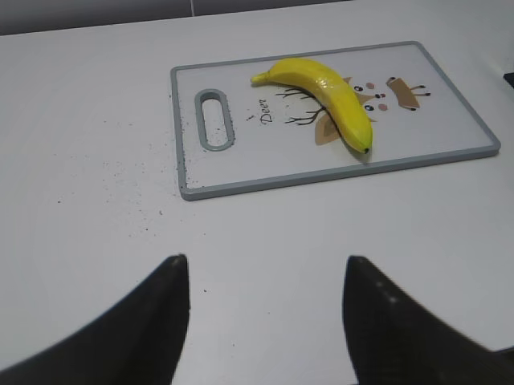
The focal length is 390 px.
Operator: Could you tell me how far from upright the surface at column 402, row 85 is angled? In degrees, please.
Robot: 90°
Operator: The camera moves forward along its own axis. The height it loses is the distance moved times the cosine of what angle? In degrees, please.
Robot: 37°
